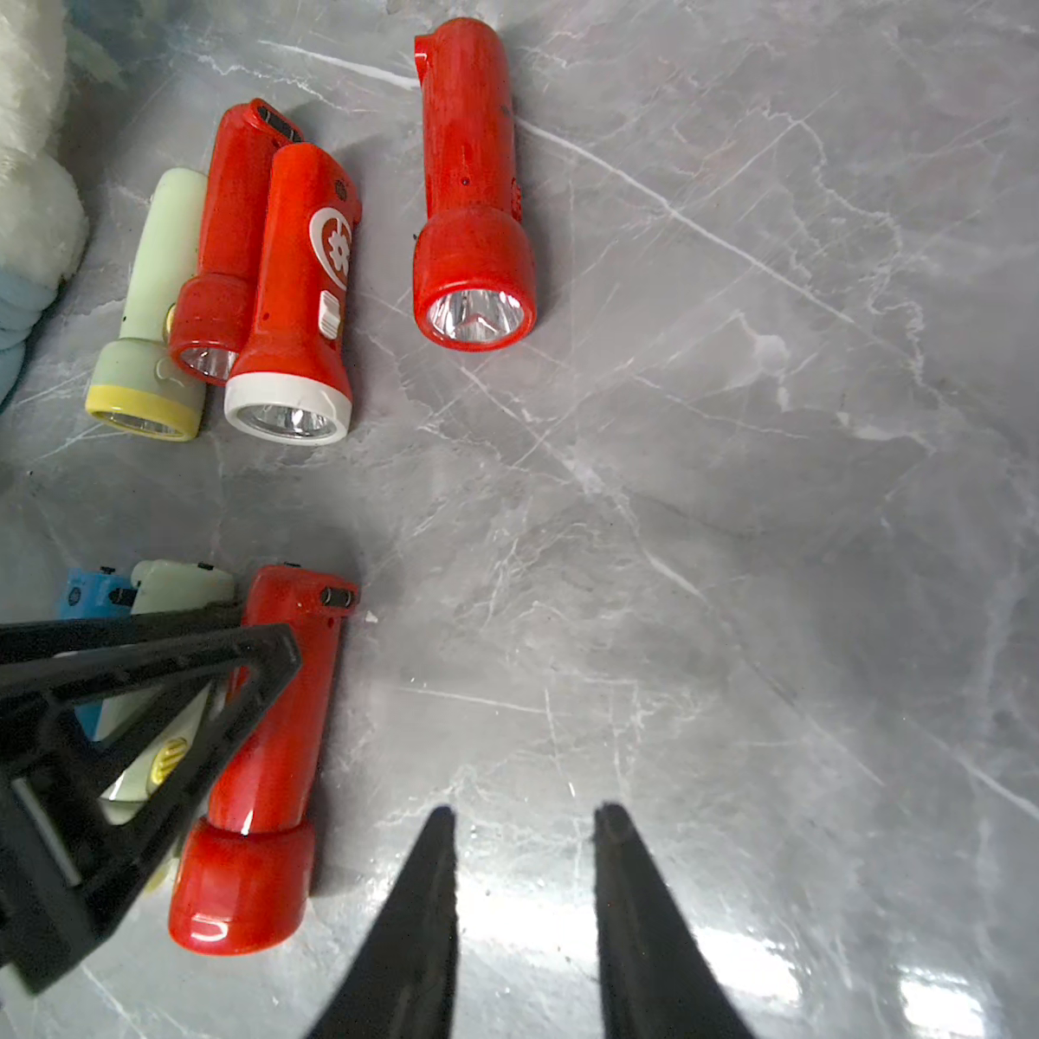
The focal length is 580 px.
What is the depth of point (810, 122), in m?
0.203
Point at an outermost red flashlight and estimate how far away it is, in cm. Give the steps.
Location: (209, 330)
Opposite edges: (194, 374), (268, 104)
Apparent size = √((268 − 194)² + (374 − 104)²) = 280 px
Real size ≈ 12.3 cm
Depth = focal length × real size / apparent size = 580 × 12.3 / 280 = 25.5 cm
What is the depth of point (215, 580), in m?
0.249
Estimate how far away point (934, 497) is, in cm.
17.1
